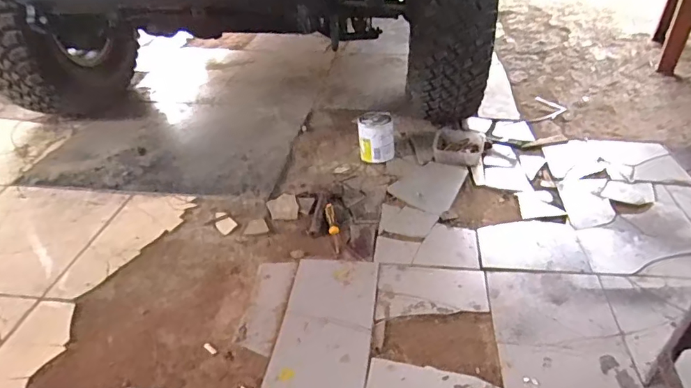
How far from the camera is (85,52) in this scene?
1.836 meters

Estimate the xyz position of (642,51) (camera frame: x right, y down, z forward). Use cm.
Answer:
(133.7, -64.2, 217.0)

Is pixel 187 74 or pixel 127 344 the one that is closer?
pixel 127 344

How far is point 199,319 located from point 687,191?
133.5 cm

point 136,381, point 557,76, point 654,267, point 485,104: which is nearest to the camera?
point 136,381

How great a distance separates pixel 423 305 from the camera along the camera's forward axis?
106.6 centimetres

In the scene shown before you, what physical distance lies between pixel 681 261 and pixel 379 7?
106.8cm

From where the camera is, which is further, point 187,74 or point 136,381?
point 187,74

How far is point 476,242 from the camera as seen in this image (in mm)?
1210

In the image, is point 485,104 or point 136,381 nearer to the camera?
point 136,381

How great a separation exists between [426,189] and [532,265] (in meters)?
0.366

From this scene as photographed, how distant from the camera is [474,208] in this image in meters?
1.334

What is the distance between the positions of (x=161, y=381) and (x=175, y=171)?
2.461 ft

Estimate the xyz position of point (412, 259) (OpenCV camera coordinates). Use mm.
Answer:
(162, 156, 1183)

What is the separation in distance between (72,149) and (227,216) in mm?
700

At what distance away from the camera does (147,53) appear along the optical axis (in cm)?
246.5

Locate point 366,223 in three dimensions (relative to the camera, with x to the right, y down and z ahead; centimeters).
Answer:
(5.7, 7.7, 129.4)

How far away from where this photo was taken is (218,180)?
1.508m

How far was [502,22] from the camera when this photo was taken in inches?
105.65

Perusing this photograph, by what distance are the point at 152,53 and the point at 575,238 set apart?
6.981ft

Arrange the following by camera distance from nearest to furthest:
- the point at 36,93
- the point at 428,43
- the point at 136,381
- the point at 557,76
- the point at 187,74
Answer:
the point at 136,381, the point at 428,43, the point at 36,93, the point at 557,76, the point at 187,74

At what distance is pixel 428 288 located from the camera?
110.5 cm

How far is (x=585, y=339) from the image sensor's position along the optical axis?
3.185ft
